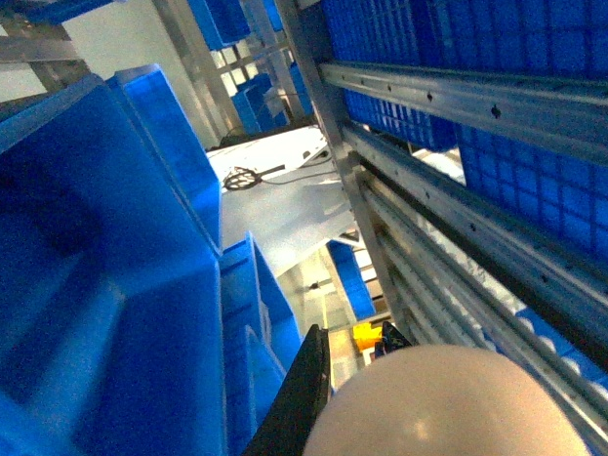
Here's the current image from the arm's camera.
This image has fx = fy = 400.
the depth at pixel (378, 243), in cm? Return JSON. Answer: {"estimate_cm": 106.2}
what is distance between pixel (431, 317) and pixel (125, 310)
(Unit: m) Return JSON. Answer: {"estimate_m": 0.632}
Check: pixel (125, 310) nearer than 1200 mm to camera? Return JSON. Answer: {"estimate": true}
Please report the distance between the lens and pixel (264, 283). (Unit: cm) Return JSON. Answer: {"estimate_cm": 103.2}
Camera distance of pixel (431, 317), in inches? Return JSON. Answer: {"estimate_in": 34.6}
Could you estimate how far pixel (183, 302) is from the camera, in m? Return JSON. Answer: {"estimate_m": 0.569}
